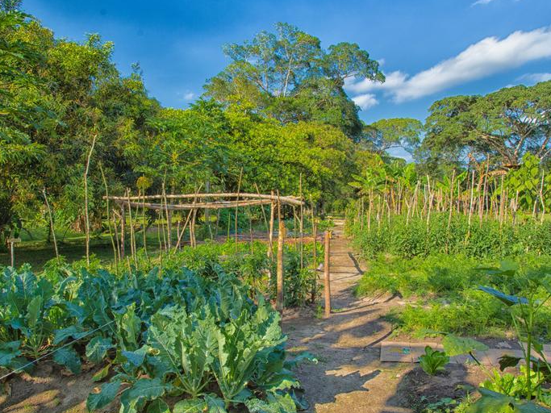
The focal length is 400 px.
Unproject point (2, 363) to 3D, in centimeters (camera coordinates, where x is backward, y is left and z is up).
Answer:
(-263, 187, -108)

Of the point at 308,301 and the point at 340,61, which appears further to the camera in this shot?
the point at 340,61

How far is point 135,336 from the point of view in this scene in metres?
2.95

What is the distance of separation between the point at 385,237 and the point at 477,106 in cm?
2619

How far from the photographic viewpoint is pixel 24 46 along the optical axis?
13.6 feet

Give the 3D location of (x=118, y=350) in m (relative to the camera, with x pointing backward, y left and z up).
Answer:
(-2.88, 1.16, -1.06)

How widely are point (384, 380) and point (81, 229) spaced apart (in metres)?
15.5

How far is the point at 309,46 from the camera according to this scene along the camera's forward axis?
3313 cm

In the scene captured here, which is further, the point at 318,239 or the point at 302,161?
the point at 302,161

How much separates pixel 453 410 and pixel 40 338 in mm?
3054

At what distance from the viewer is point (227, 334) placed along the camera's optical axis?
2.51 metres

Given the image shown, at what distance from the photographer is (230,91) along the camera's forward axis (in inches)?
1172

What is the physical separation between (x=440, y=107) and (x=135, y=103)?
27.8 metres

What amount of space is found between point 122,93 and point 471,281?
12.6 metres

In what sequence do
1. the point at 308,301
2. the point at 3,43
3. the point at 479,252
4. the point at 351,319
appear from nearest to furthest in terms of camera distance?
the point at 3,43
the point at 351,319
the point at 308,301
the point at 479,252

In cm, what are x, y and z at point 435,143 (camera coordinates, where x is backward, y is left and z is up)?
(-3417, -1299, 510)

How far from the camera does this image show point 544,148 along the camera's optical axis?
100 feet

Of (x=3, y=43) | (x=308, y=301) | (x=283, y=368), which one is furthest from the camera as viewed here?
(x=308, y=301)

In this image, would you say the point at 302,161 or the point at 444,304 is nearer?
the point at 444,304

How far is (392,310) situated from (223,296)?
2734 mm

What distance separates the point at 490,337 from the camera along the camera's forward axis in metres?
4.20

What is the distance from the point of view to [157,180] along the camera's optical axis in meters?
14.9

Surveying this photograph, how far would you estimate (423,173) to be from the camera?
119 feet
